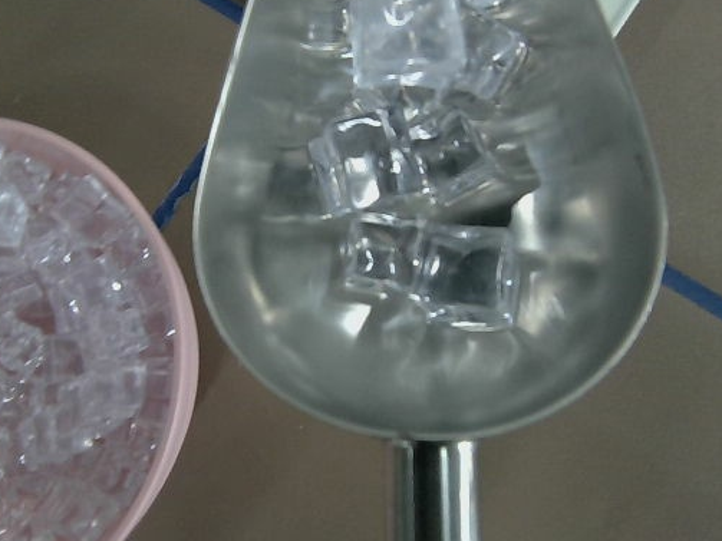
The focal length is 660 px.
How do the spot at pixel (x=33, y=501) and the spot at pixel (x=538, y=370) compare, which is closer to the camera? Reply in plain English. Going with the spot at pixel (x=538, y=370).
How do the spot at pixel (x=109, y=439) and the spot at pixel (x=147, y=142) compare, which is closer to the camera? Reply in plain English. Going with the spot at pixel (x=109, y=439).
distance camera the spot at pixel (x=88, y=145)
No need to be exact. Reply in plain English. Maybe 35cm.
